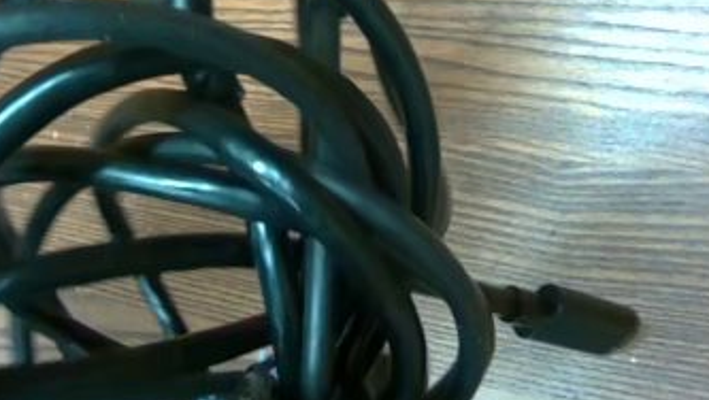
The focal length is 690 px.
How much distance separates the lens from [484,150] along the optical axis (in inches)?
10.74

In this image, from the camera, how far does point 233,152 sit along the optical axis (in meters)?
0.08

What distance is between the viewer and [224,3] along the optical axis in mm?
311

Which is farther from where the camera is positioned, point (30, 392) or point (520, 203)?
point (520, 203)

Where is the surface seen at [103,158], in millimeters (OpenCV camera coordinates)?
(-32, -5, 85)

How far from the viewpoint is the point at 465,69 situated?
273mm

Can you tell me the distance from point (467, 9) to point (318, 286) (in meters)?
0.21

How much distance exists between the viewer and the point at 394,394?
97 millimetres

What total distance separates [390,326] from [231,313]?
9.36 inches

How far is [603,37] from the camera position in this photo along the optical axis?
254 mm

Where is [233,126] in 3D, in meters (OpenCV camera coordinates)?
(-0.015, -0.009, 0.082)

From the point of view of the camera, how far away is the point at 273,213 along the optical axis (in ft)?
0.28

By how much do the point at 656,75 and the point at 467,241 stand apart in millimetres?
93

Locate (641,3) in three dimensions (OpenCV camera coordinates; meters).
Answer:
(0.104, -0.071, 0.249)

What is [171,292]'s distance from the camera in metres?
0.33

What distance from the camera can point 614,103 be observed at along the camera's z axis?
0.26 metres

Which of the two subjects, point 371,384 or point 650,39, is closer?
point 371,384

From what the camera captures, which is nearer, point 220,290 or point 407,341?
point 407,341

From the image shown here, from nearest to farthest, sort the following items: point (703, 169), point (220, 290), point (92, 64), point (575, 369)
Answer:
point (92, 64), point (703, 169), point (575, 369), point (220, 290)

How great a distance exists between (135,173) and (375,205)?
0.099ft

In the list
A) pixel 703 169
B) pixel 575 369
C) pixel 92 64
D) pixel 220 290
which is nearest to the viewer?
pixel 92 64

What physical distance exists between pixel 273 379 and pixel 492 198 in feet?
0.65
